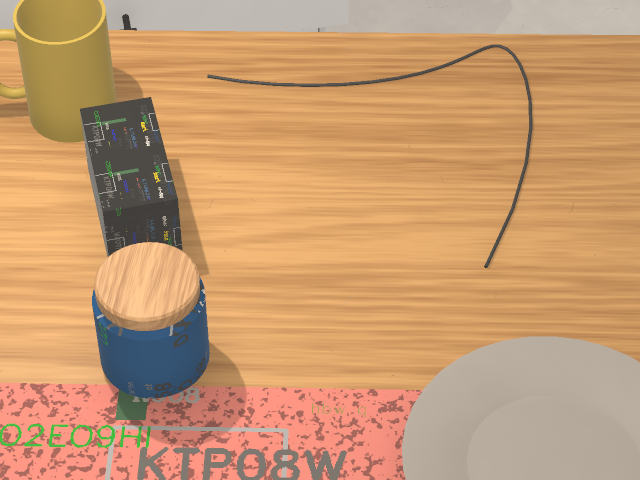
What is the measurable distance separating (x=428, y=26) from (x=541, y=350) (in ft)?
4.603

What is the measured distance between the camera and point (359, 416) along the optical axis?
4.506ft

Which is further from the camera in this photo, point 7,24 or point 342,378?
point 7,24

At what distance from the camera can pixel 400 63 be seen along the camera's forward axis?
164.5cm

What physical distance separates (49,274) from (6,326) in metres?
0.062

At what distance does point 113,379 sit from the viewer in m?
1.380

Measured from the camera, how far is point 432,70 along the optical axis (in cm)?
163.6

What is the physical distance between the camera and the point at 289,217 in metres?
1.516

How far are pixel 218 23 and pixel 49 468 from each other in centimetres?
90.0

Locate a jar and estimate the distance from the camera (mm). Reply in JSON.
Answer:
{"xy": [151, 320], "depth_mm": 1315}

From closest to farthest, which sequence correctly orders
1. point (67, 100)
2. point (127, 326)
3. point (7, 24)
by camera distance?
point (127, 326) < point (67, 100) < point (7, 24)

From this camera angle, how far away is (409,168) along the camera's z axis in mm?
1554

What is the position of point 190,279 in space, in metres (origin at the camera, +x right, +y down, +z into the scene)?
(-0.097, 0.030, 1.340)

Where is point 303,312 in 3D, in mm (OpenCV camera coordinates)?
(-13, 59, 1445)

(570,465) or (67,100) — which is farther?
(67,100)

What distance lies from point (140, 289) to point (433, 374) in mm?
243

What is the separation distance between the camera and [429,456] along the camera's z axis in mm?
1333

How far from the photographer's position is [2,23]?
2.067m
